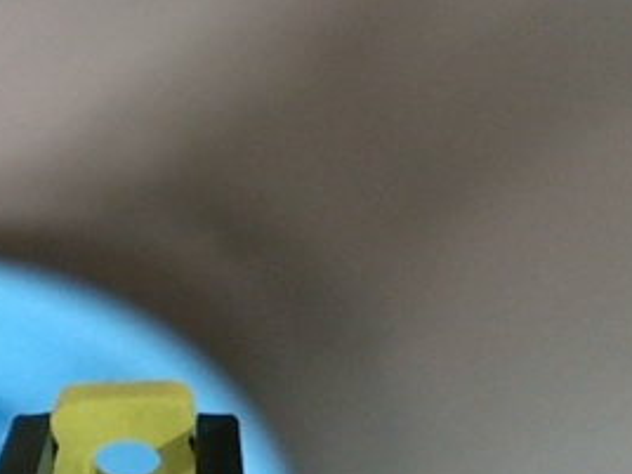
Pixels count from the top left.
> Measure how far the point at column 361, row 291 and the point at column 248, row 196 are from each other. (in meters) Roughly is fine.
0.04 meters
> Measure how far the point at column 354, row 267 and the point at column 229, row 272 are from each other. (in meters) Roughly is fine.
0.03 meters
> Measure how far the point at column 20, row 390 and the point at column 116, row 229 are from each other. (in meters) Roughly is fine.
0.05 meters
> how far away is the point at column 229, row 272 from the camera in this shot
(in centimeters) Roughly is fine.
25 centimeters
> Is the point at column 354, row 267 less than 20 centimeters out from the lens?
No
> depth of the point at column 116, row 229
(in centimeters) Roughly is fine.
24 centimeters
